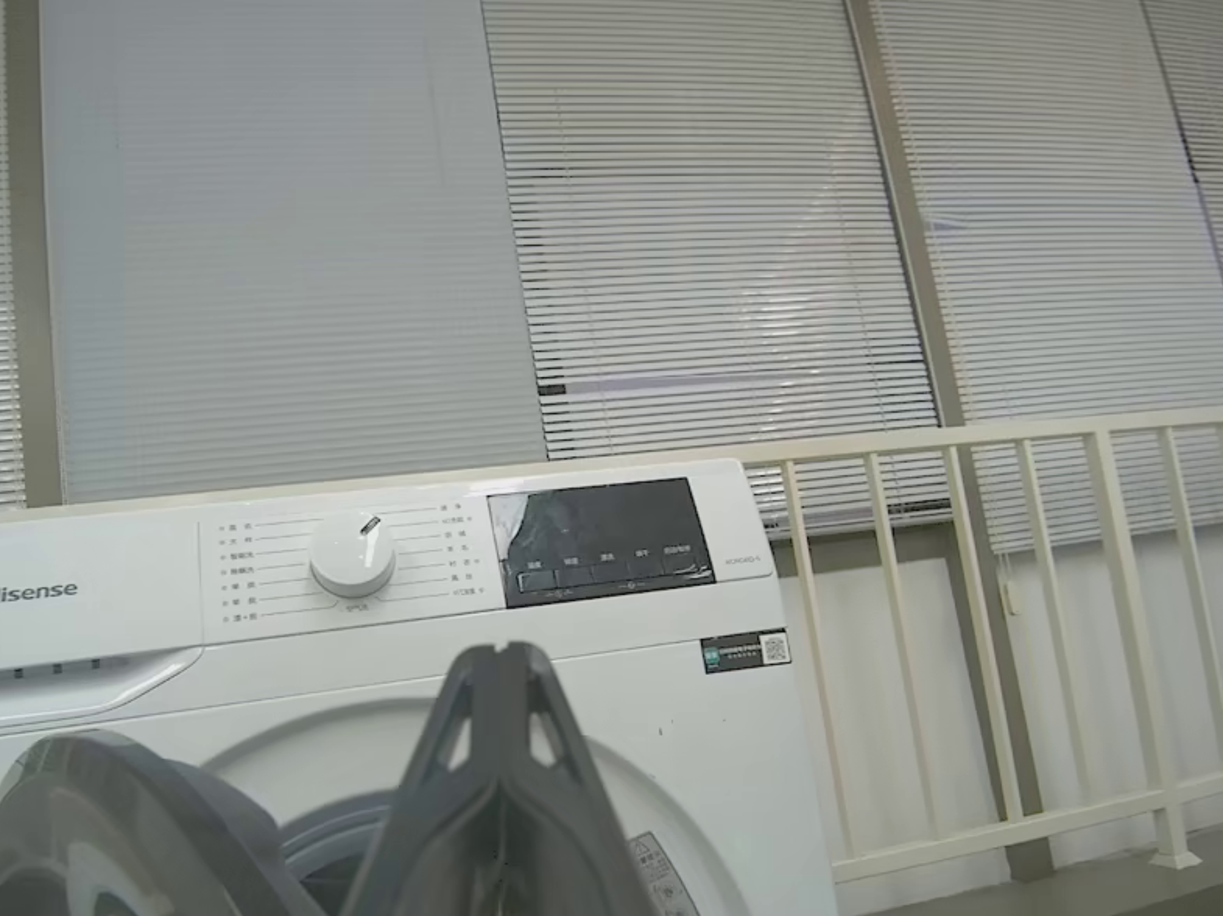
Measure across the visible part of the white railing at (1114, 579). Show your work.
Physical span ≈ 76.9 cm
Edges: (1103, 417), (1132, 816)
Span in pixels = √((1132 − 1103)² + (816 − 417)²) = 400 px
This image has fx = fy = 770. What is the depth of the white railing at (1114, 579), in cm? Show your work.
Depth = focal length × physical span ÷ span in pixels = 770 × 76.9 ÷ 400 = 148.0 cm
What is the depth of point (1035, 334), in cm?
170.2
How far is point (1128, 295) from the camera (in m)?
1.77
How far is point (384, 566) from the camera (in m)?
0.48
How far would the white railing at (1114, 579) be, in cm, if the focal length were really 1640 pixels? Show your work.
Depth = focal length × physical span ÷ span in pixels = 1640 × 76.9 ÷ 400 = 315.3 cm
